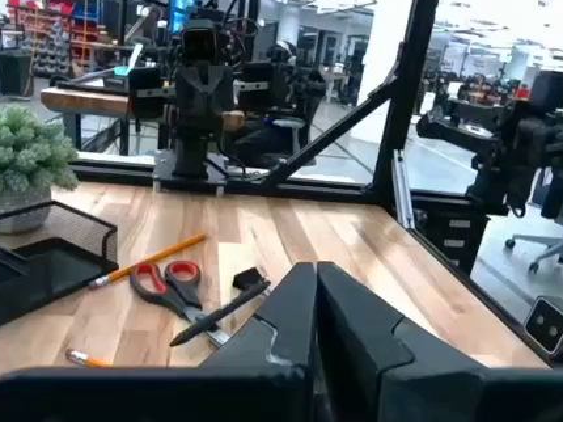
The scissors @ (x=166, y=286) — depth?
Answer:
Approximately 0.438 m
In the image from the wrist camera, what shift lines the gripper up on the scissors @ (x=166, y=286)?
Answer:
Left: 0.132 m, down: 0.167 m
